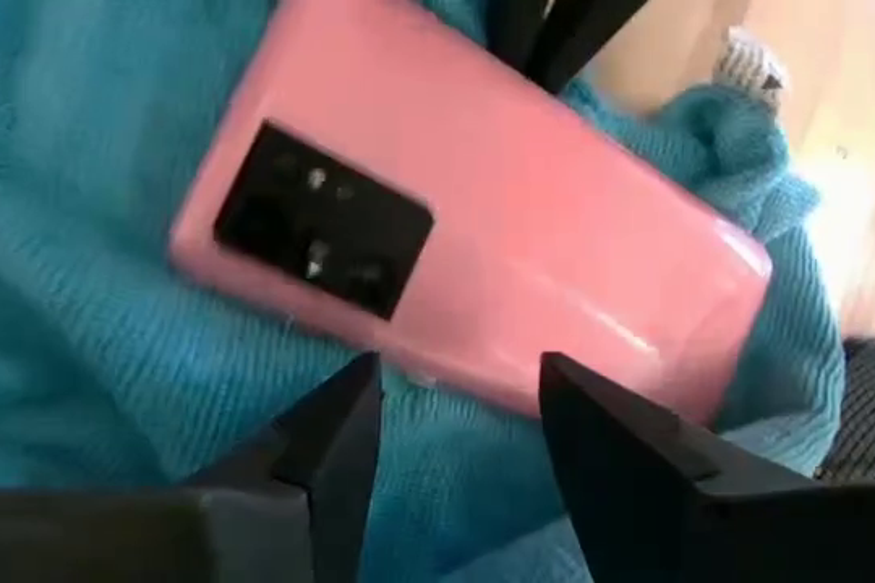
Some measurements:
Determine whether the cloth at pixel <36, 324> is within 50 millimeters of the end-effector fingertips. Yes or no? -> No
